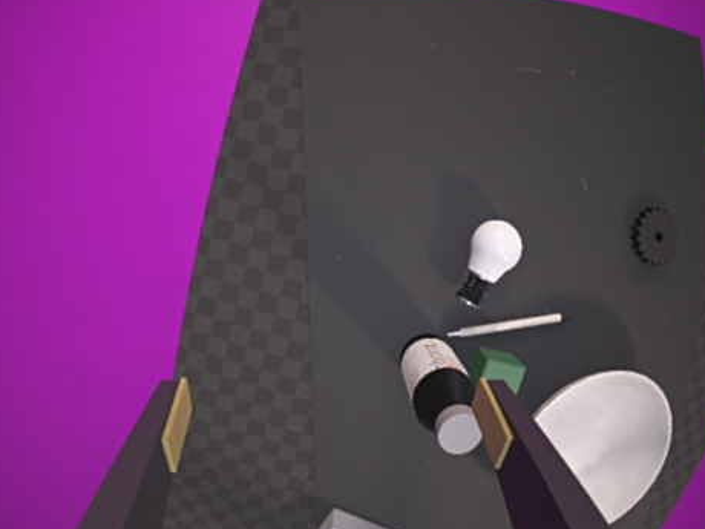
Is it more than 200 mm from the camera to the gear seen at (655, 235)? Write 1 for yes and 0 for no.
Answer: 1
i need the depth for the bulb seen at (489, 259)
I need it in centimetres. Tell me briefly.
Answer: The depth of the bulb seen at (489, 259) is 36.7 cm.
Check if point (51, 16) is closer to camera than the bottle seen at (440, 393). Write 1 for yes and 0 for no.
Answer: 0
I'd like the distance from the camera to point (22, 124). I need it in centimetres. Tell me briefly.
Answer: In camera coordinates, point (22, 124) has a depth of 121.8 cm.
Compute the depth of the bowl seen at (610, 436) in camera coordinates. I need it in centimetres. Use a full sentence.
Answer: The z-distance from the camera to the bowl seen at (610, 436) is 43.1 cm.
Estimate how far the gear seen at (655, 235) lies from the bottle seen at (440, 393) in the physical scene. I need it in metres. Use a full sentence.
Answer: The distance from the bottle seen at (440, 393) to the gear seen at (655, 235) is 0.297 m.
